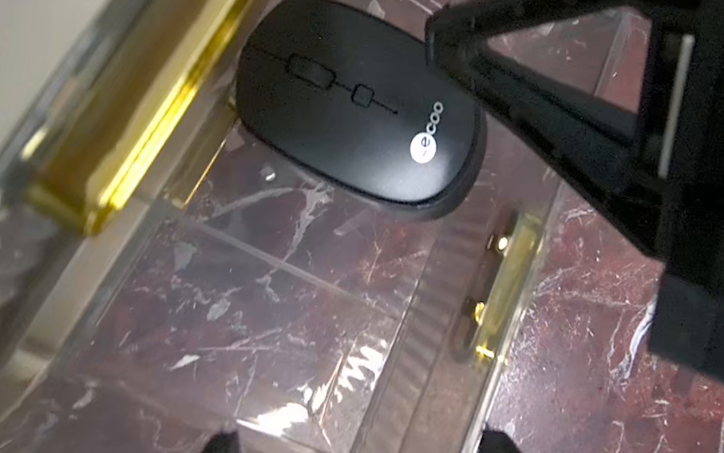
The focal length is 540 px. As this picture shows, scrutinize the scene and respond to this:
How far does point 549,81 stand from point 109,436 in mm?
254

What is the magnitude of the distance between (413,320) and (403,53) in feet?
0.55

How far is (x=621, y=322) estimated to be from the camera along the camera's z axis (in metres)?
0.35

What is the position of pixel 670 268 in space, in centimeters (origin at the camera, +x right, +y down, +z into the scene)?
(5.5, 0.6, 9.8)

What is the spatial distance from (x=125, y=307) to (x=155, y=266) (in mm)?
23

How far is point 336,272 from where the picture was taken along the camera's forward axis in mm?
299

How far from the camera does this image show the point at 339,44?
0.18 metres

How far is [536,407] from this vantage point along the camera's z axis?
0.33 metres

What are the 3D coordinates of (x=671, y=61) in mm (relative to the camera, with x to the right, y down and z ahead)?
(62, -31, 105)

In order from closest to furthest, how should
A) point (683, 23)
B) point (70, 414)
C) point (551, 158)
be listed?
point (683, 23), point (551, 158), point (70, 414)

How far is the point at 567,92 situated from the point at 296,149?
8.5cm

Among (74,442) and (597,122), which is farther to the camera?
(74,442)

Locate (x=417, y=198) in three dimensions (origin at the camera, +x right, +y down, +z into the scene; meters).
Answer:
(0.019, -0.010, 0.183)

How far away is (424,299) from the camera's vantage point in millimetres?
309

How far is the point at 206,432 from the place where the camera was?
0.940 ft

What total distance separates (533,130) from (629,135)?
2.4cm

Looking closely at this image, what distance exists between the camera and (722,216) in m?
0.10

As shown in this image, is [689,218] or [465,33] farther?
[465,33]

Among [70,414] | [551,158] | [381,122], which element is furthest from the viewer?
[70,414]

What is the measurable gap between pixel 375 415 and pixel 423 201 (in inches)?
6.21

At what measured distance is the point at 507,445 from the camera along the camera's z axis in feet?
0.30

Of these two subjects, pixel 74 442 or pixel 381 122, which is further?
pixel 74 442

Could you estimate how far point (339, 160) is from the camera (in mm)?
177
